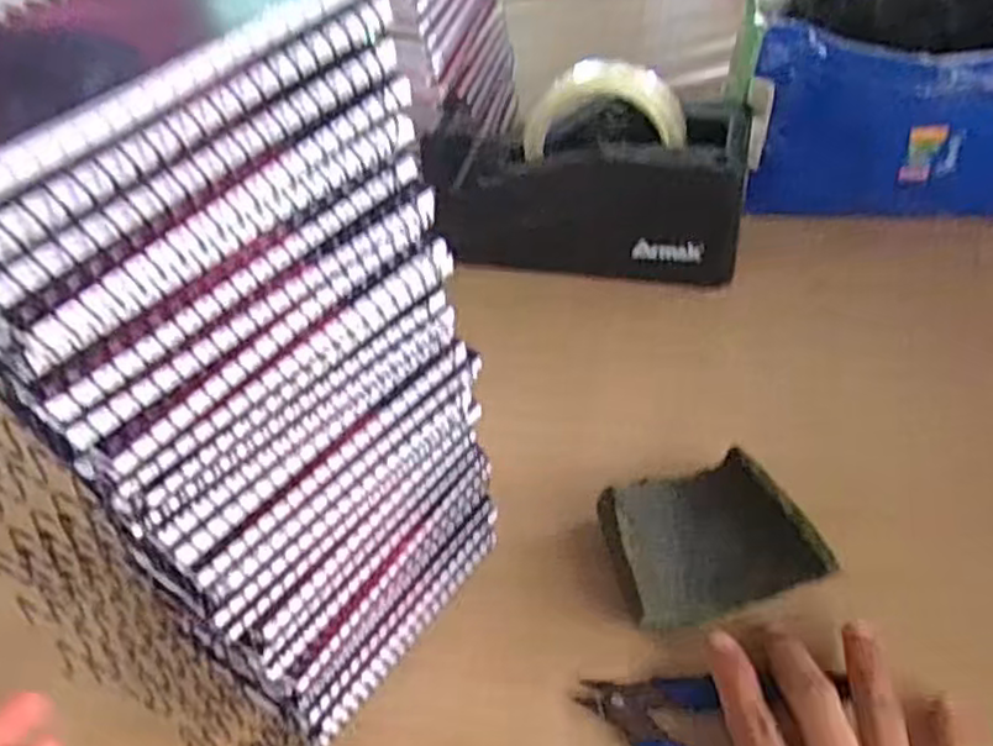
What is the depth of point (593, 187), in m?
0.488
